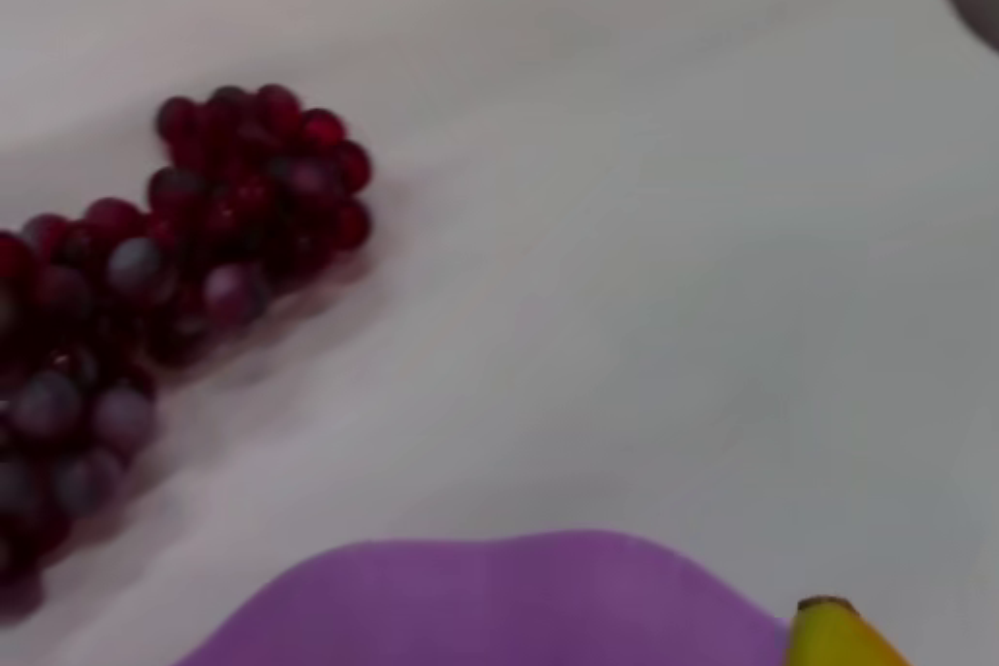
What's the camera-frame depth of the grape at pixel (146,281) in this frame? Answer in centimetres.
Around 33.6 centimetres.
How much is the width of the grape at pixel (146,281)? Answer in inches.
About 0.7 inches, judging by the image.
